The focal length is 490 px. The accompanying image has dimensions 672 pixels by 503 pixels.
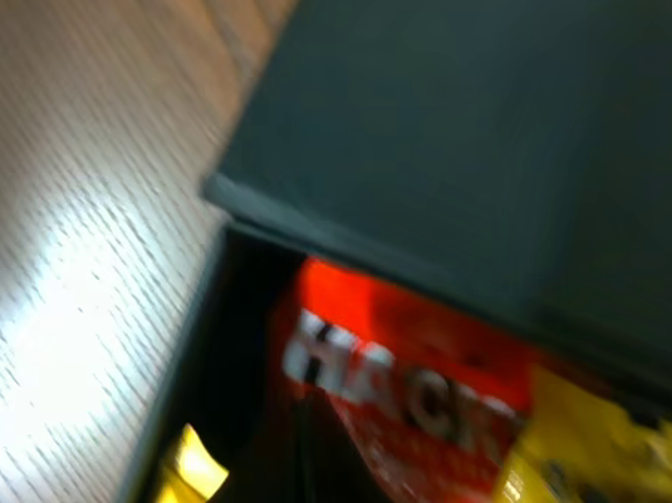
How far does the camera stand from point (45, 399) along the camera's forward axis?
16.7 cm

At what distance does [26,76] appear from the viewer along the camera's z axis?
15.0 cm

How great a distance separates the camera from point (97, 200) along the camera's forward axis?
0.516ft

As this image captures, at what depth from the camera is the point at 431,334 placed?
5.22 inches

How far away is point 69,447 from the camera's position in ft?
0.56

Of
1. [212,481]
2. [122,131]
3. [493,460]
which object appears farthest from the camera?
[122,131]

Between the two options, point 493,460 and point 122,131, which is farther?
point 122,131

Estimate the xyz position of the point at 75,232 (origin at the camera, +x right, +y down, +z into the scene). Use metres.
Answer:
(-0.089, -0.006, 0.159)

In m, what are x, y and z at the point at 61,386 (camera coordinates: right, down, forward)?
(-0.099, 0.049, 0.166)

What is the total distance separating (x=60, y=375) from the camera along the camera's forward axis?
16.6cm

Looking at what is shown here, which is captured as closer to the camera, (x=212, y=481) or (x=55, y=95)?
(x=212, y=481)

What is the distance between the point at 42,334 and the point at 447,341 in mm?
137

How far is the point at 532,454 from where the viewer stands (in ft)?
0.44

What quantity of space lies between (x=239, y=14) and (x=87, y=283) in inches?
4.08

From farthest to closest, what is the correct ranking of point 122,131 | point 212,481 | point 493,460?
1. point 122,131
2. point 493,460
3. point 212,481

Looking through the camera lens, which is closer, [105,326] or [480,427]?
[480,427]

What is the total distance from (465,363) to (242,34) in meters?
0.12

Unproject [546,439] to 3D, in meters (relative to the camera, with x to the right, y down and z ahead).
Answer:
(0.056, 0.051, 0.135)

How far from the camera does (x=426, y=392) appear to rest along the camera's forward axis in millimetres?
131

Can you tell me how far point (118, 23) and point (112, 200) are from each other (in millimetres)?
57

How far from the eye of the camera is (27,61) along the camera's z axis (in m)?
0.15

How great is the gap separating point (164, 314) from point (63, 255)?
0.04 meters

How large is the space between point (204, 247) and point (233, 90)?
53 millimetres
